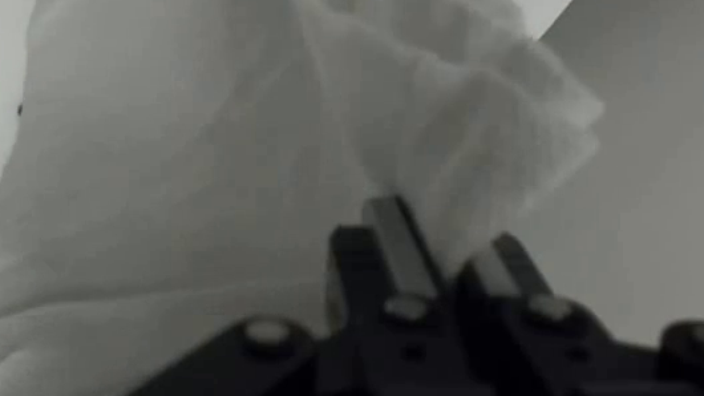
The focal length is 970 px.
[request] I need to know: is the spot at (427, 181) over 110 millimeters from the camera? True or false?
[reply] True.
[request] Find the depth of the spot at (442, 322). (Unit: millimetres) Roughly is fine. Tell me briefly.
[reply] It's roughly 130 millimeters from the lens.
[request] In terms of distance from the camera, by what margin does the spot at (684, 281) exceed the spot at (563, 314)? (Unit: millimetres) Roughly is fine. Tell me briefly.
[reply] About 866 millimeters.
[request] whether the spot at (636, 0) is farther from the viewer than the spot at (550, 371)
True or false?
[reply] True.
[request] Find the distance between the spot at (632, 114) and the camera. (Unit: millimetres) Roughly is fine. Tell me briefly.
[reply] Depth: 1082 millimeters.
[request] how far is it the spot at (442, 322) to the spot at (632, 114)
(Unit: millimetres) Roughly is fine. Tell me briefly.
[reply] ~1000 millimeters
